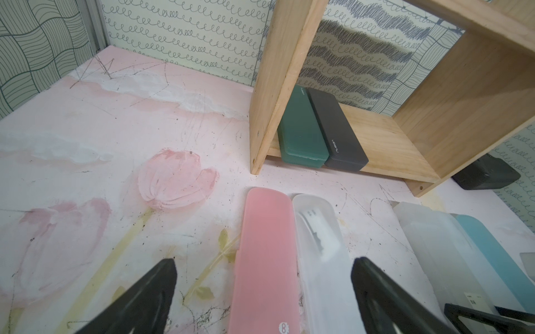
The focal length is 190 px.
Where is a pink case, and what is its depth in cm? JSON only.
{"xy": [264, 309], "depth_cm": 20.0}
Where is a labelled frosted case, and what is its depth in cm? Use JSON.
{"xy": [329, 301], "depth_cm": 24.0}
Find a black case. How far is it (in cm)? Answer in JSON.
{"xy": [348, 158], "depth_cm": 29.2}
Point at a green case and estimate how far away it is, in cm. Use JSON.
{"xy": [303, 147], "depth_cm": 27.6}
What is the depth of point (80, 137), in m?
0.282
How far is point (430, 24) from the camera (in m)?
0.475
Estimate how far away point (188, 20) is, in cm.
46.2
